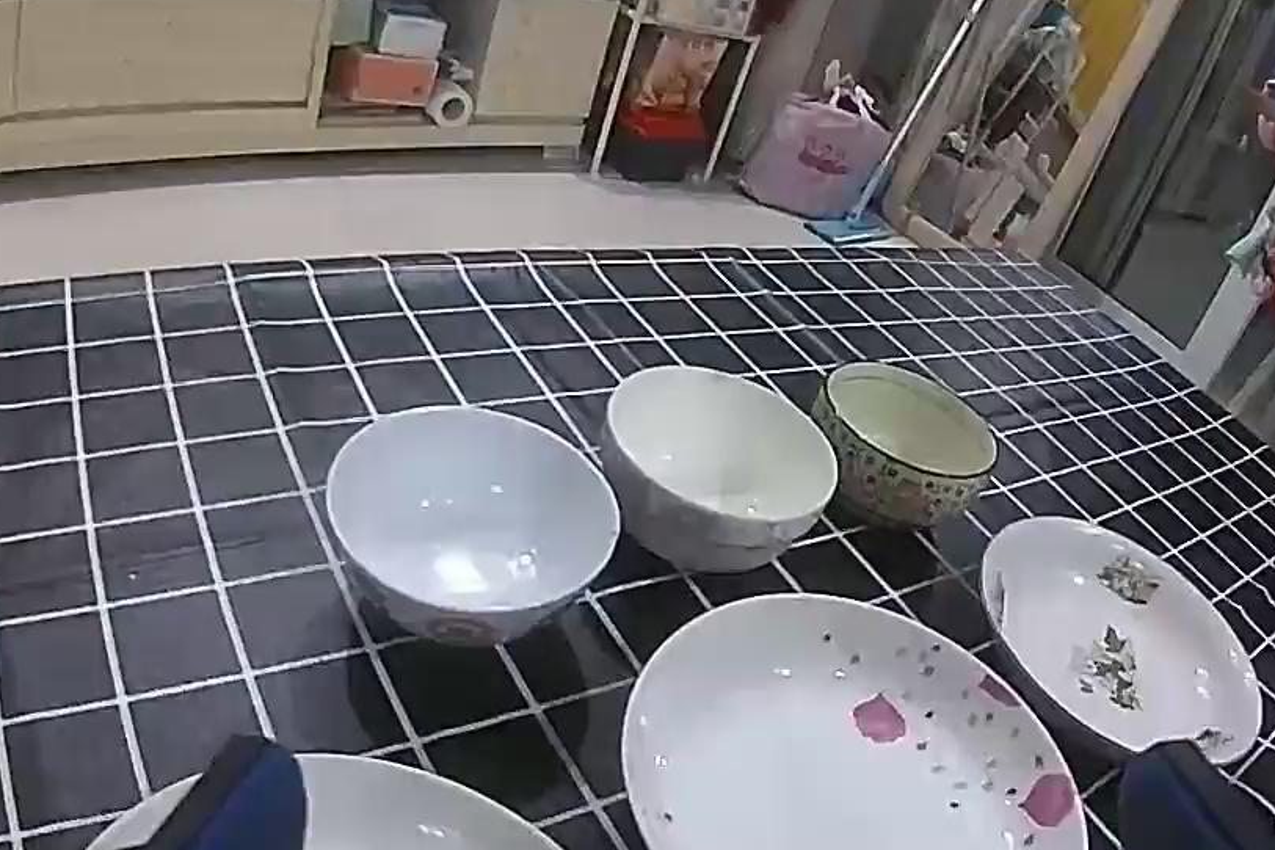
If we cropped this photo down to only its right half, would the part of the pink-flowered plate at <850, 805> still be in it?
(A) yes
(B) no
A
Assuming grippers parked at each side edge of the image and the closer one picks things up, will the right gripper pick up the pink-flowered plate at <850, 805>?
(A) yes
(B) no
A
